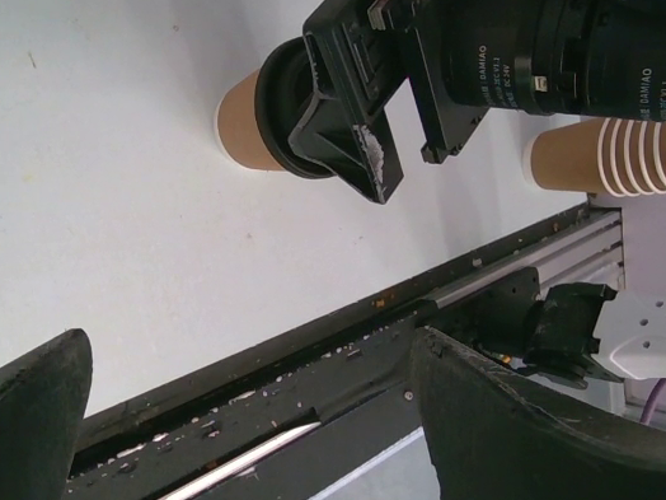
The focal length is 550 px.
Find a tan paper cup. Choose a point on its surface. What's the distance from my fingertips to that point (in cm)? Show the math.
Where the fingertips would meet: at (250, 341), depth: about 14.9 cm
Tan paper cup: at (243, 146), depth: about 39.4 cm
Ahead = object depth - fingertip depth = 39.4 - 14.9 = 24.5 cm
Right of the fingertips: about -0.7 cm
Down from the fingertips: about -11.0 cm
Straight-line distance = sqrt(ahead^2 + right^2 + down^2) = sqrt(24.5^2 + (-0.7)^2 + (-11.0)^2) = 26.9 cm
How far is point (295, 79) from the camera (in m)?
0.330
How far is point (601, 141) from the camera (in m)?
0.536
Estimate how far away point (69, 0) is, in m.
0.352
